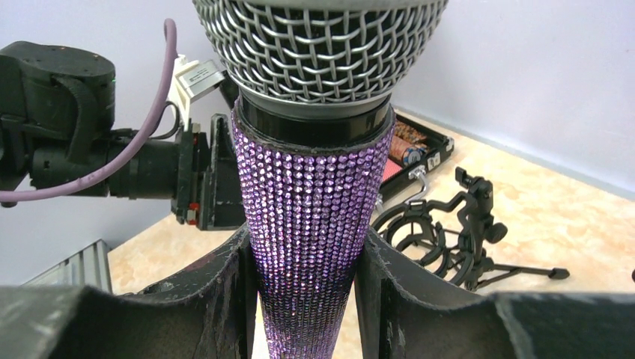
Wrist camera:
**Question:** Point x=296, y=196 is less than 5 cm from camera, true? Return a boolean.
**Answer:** false

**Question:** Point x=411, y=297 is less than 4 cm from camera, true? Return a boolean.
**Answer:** false

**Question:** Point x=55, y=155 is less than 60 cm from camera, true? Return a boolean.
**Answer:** true

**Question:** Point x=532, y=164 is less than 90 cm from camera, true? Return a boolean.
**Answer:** true

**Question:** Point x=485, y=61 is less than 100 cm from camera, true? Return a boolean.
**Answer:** true

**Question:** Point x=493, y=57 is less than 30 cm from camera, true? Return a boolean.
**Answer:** false

